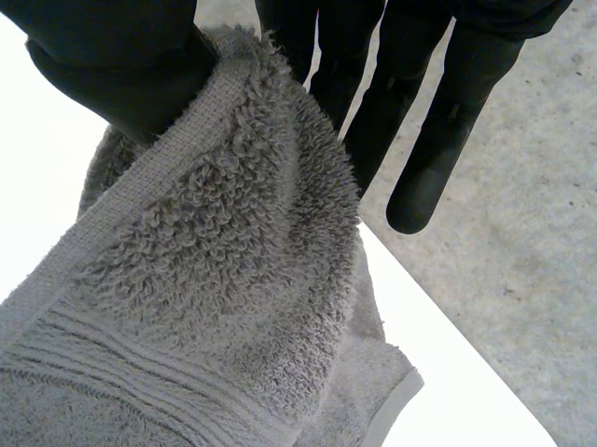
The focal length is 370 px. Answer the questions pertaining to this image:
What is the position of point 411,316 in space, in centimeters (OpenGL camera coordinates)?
(17.8, -14.7, -56.1)

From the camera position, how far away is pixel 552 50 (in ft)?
1.765

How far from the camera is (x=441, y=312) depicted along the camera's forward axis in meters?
0.638

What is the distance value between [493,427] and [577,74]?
1.683 feet

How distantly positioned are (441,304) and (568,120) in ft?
1.142

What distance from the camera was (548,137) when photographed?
55.1 centimetres

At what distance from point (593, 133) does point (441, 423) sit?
1.501 feet

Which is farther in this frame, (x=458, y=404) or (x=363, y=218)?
(x=363, y=218)

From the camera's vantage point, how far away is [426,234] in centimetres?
65.0

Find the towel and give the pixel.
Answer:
[215,280]

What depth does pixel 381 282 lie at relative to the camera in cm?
56.6

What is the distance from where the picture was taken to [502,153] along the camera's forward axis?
0.582 meters

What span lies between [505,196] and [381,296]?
264mm

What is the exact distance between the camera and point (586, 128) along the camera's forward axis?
1.735ft

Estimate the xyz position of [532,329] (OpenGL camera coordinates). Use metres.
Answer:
(0.382, -0.176, -0.586)

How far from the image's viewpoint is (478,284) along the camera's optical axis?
61.8cm
